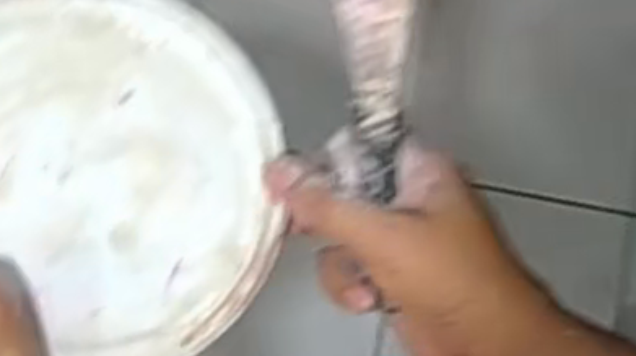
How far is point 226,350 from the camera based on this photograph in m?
1.396

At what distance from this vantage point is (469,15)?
58.54 inches

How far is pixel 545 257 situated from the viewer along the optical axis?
148.6 centimetres

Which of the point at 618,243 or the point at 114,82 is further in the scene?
the point at 618,243

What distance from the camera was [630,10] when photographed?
1.534 metres

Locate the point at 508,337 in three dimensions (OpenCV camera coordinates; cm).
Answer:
(7.8, 6.5, 47.0)

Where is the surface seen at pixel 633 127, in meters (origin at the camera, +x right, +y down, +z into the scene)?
(0.411, -0.065, 1.530)

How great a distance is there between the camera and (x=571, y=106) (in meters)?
1.516

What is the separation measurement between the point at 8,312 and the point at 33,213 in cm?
5.7

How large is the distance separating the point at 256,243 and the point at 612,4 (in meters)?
1.146

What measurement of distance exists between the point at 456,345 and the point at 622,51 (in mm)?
1135

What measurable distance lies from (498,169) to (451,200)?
3.332ft

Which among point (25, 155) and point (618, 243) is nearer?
point (25, 155)

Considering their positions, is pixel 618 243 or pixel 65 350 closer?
pixel 65 350

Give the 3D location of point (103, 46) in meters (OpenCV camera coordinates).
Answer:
(-0.095, -0.059, 0.501)

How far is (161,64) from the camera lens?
50.5 centimetres

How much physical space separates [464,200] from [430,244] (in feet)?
0.083

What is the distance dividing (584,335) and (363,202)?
10.4cm

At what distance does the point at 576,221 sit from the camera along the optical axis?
59.07 inches

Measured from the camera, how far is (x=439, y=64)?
147.6cm

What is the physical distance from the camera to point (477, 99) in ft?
4.884
